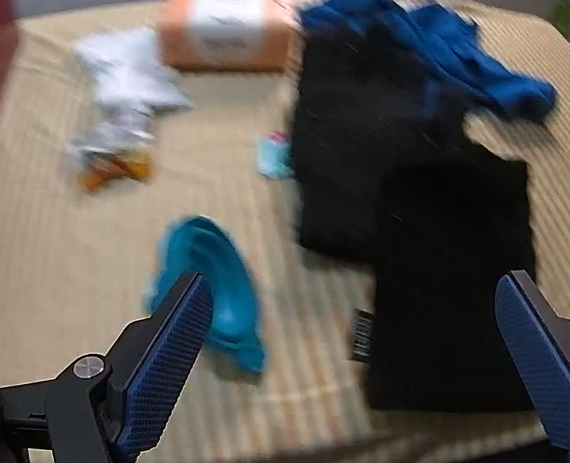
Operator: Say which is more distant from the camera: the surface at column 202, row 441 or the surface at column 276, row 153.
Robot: the surface at column 276, row 153
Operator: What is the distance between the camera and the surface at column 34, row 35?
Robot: ~355 millimetres
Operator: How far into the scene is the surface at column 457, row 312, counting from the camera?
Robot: ~191 millimetres
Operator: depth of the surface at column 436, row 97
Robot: ~278 millimetres
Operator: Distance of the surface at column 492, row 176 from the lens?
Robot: ~213 millimetres
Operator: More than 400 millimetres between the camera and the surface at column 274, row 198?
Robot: no
